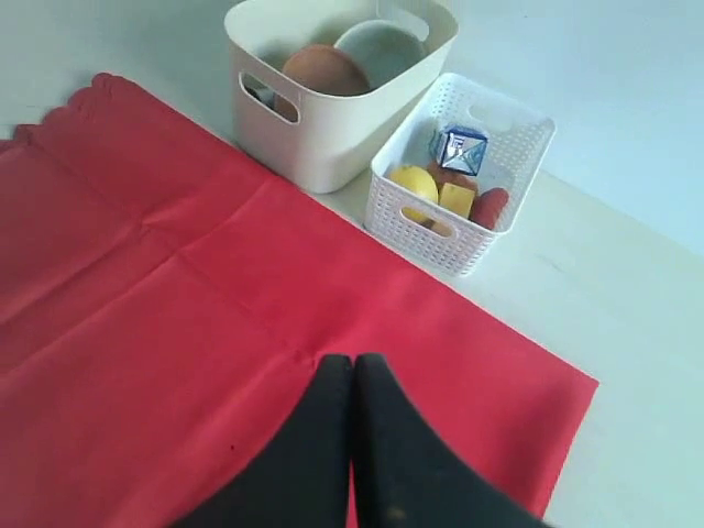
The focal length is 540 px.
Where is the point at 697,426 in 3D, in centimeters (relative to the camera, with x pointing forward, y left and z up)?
(50.7, -32.3, -17.0)

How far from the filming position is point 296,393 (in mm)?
457

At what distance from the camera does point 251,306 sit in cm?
49.9

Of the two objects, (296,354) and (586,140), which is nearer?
(296,354)

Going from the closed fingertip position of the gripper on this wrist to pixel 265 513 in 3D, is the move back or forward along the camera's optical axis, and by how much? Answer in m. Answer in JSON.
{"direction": "back", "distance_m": 0.057}

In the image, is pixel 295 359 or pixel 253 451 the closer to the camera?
pixel 253 451

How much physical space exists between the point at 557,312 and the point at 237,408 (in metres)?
0.334

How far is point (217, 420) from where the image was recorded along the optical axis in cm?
43.2

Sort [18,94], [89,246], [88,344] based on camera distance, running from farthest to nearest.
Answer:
[18,94]
[89,246]
[88,344]

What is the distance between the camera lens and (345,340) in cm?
49.5

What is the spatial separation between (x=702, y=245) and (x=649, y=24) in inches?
10.72

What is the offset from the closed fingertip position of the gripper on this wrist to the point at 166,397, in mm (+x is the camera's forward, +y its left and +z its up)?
(317, 148, -90)

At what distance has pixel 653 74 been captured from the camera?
0.561 m

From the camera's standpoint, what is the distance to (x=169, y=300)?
0.489 meters

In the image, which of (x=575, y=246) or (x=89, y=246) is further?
(x=575, y=246)

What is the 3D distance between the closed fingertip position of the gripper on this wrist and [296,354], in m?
0.367

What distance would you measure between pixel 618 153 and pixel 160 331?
534mm

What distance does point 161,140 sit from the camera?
60.3 cm

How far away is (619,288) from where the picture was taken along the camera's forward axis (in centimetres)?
59.8

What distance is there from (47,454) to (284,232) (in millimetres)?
276

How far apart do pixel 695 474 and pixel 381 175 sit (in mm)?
394

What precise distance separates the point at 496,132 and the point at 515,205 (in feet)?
0.475

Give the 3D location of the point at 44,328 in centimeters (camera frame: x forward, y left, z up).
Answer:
(45.4, 25.3, -7.1)

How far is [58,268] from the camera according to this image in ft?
1.608

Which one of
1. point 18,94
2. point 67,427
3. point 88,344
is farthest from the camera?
point 18,94

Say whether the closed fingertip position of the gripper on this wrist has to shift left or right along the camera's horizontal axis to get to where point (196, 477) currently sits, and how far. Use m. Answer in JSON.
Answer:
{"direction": "left", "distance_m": 0.115}

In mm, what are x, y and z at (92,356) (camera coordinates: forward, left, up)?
(447, 210, -93)
